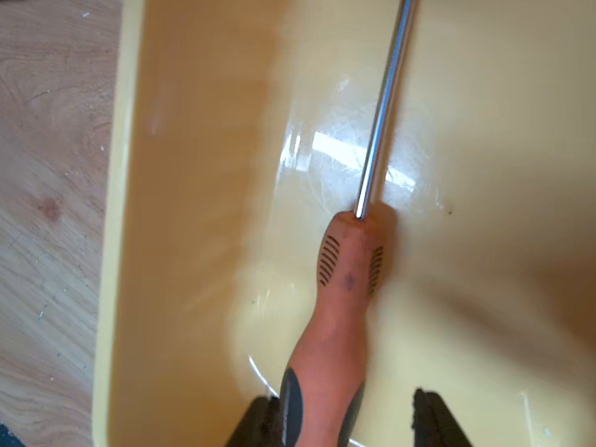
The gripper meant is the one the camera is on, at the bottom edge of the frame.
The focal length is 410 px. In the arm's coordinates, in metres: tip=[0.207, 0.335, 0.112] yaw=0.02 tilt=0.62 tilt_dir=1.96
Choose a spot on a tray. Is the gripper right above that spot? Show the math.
Tray: pixel (566, 79)
Where the gripper would land: (392, 347)
Gap right in the picture ≈ 0.059 m
Gap up in the picture ≈ 0.084 m
Picture right, in the arm's axes = (cos(yaw), sin(yaw)) = (cos(0.02), sin(0.02)) = (1.000, 0.020)
Picture up, in the arm's axes = (-sin(yaw), cos(yaw)) = (-0.020, 1.000)
Move = gap right * picture right + gap up * picture up = 0.059 * (1.000, 0.020) + 0.084 * (-0.020, 1.000) = (0.057, 0.085) m
New position = tip + move = (0.207, 0.335) + (0.057, 0.085) = (0.264, 0.420) m
Distance to move = sqrt(0.057^2 + 0.085^2) = 0.102 m
Lined up (within 0.02 m)? 0.102 >= 0.02, so no
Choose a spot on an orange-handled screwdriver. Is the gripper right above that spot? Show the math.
Orange-handled screwdriver: pixel (341, 320)
Where the gripper would land: (392, 347)
Gap right in the picture ≈ -0.015 m
Gap up in the picture ≈ 0.012 m
Picture right, in the arm's axes = (cos(yaw), sin(yaw)) = (cos(0.02), sin(0.02)) = (1.000, 0.020)
Picture up, in the arm's axes = (-sin(yaw), cos(yaw)) = (-0.020, 1.000)
Move = gap right * picture right + gap up * picture up = -0.015 * (1.000, 0.020) + 0.012 * (-0.020, 1.000) = (-0.015, 0.012) m
New position = tip + move = (0.207, 0.335) + (-0.015, 0.012) = (0.192, 0.347) m
Distance to move = sqrt((-0.015)^2 + 0.012^2) = 0.019 m
Lined up (within 0.02 m)? 0.019 < 0.02, so yes
